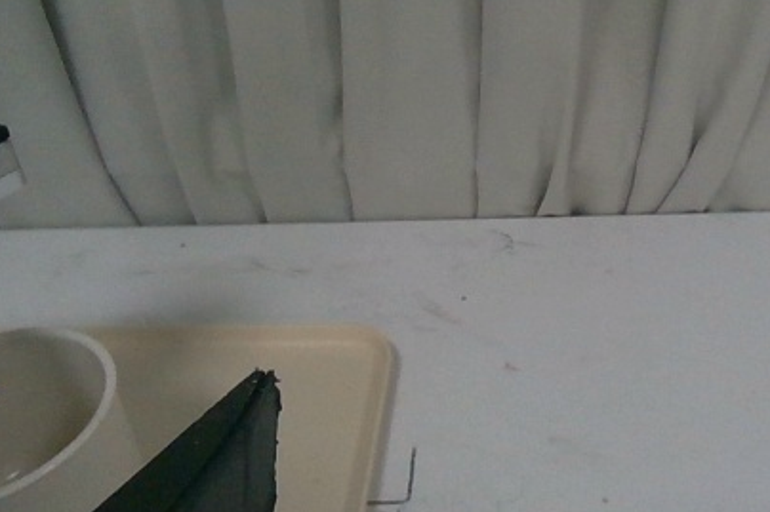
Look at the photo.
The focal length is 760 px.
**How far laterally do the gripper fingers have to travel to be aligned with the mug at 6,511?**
Left: 7.2 in.

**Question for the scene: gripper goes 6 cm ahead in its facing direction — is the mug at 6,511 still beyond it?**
Yes.

